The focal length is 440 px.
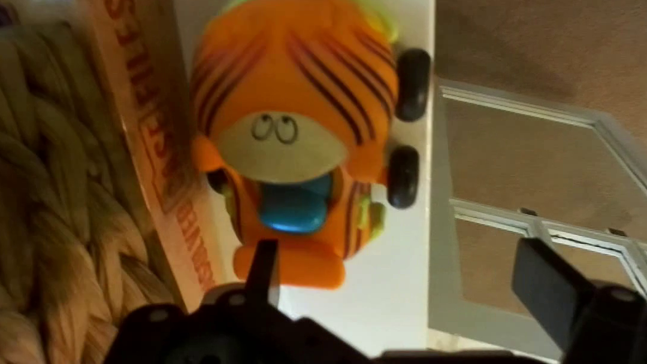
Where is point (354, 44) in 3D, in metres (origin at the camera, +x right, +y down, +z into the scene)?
(0.010, -0.045, 0.146)

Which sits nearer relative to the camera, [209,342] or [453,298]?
[209,342]

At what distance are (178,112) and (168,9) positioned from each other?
0.144 ft

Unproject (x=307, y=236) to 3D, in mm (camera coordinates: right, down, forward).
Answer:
(-6, 23, 179)

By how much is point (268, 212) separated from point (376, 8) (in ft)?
0.300

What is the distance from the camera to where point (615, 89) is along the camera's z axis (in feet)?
3.872

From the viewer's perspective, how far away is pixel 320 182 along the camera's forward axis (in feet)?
0.556

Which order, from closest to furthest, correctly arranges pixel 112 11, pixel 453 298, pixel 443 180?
pixel 112 11 → pixel 453 298 → pixel 443 180

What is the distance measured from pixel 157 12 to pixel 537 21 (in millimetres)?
1175

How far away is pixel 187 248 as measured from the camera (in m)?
0.219

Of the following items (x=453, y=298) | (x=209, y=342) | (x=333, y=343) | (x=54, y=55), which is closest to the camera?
(x=333, y=343)

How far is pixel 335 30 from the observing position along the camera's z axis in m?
0.146

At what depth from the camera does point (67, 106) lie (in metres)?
0.140

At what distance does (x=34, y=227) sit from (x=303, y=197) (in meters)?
0.089

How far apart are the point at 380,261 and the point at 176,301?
0.109m

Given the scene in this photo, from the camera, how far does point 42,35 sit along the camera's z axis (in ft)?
0.435

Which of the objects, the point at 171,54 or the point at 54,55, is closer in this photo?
the point at 54,55

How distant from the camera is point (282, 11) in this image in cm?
14.6

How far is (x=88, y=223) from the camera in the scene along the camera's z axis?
144mm

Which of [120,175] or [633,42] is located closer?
[120,175]

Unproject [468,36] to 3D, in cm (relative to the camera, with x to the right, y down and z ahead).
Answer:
(38.0, -38.1, 117.4)

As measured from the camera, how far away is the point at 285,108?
145 mm

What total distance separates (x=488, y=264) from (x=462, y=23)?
0.798 m
